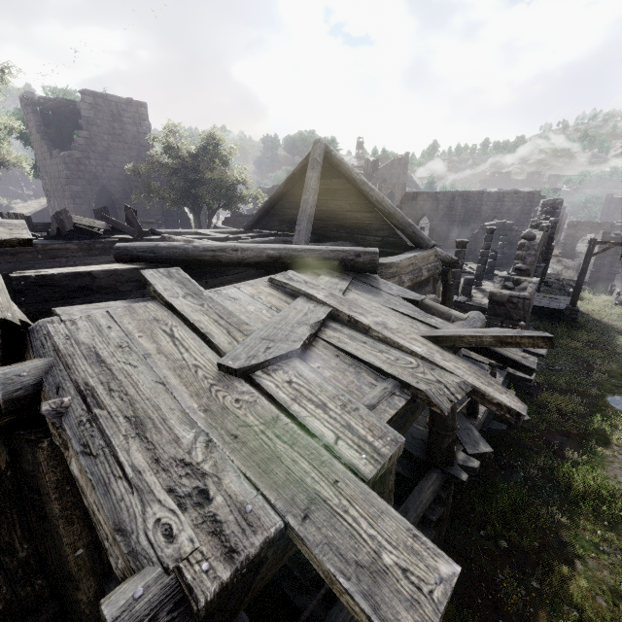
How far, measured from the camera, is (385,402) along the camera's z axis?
2539 mm

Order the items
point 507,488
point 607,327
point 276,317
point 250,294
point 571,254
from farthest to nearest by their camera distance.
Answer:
point 571,254 → point 607,327 → point 507,488 → point 250,294 → point 276,317

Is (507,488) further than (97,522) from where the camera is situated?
Yes

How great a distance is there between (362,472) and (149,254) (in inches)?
211

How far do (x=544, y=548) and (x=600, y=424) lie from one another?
524 cm

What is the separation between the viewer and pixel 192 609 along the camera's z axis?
4.12ft

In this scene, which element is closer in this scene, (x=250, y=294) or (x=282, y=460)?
(x=282, y=460)

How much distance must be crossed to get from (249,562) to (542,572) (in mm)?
7333

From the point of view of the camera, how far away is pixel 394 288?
5121mm

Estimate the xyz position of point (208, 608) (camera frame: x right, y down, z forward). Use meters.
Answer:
(-0.42, 1.22, 1.27)

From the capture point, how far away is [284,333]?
3.01 metres

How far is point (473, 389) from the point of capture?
2.83 m

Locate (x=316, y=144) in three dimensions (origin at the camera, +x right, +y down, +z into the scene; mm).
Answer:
(177, -5518, 10297)

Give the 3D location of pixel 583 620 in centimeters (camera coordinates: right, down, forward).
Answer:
(443, 503, 505)

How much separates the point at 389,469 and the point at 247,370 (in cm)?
198

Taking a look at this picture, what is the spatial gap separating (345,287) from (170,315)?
2479mm

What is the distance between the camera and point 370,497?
1776 mm

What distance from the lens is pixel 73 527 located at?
3072mm

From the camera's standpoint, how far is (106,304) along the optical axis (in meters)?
3.26

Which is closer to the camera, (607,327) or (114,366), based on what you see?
(114,366)

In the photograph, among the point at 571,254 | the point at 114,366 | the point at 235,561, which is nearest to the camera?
the point at 235,561

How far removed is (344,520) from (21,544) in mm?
3307

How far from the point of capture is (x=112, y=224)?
8914mm
